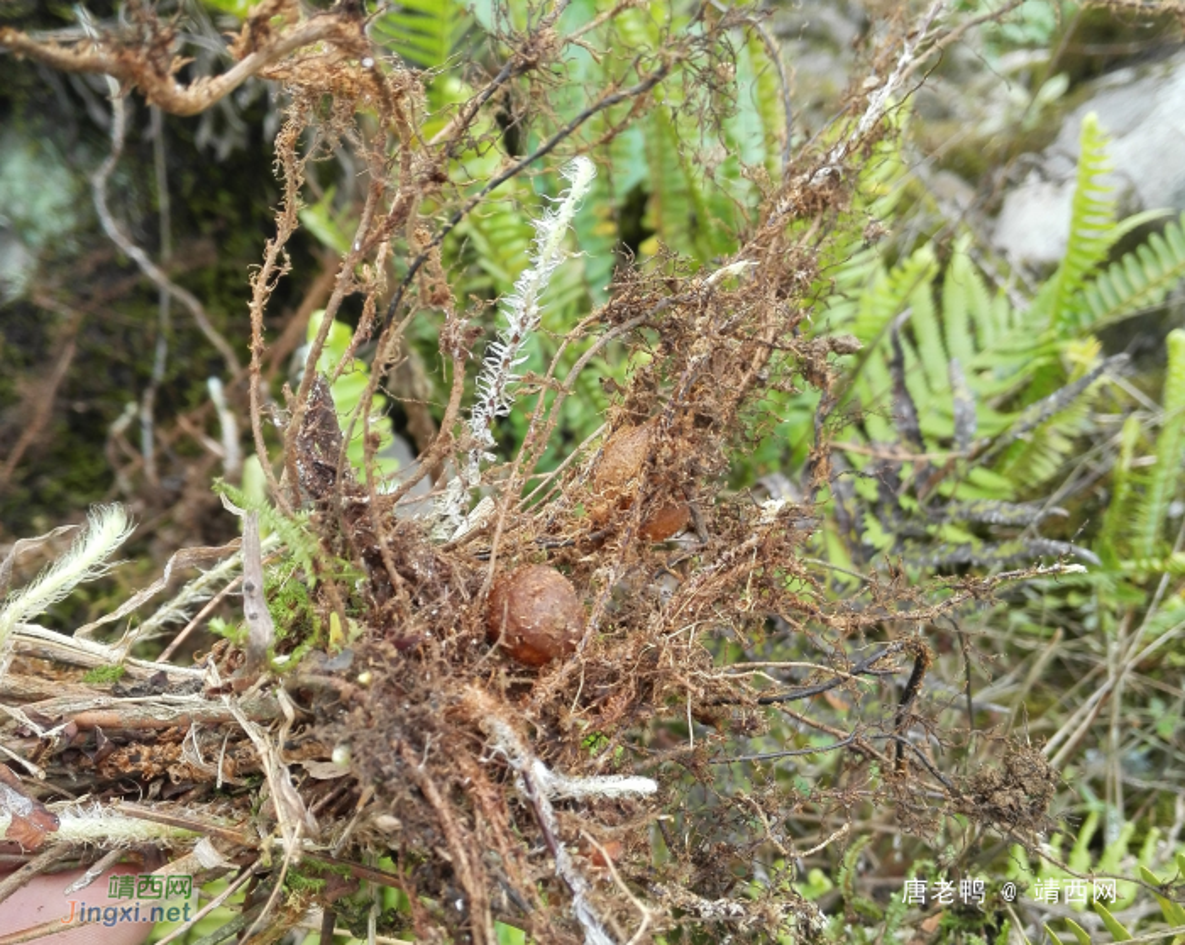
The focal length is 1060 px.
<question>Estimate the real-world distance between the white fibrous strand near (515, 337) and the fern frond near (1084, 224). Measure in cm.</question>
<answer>22.1 centimeters</answer>
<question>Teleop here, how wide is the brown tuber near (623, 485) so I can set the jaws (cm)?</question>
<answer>1.6 centimeters</answer>
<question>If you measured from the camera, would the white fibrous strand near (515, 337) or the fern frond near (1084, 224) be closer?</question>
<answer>the white fibrous strand</answer>
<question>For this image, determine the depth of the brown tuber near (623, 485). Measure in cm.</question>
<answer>20.8 centimeters</answer>
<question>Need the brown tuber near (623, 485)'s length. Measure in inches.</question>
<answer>0.9 inches</answer>
